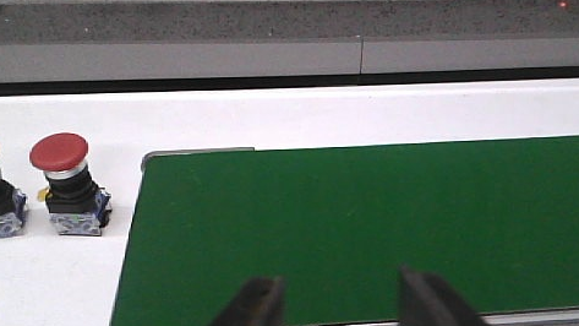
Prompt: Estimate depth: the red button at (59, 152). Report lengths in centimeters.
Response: 42.2 cm

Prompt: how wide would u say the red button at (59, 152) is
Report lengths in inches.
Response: 1.5 in

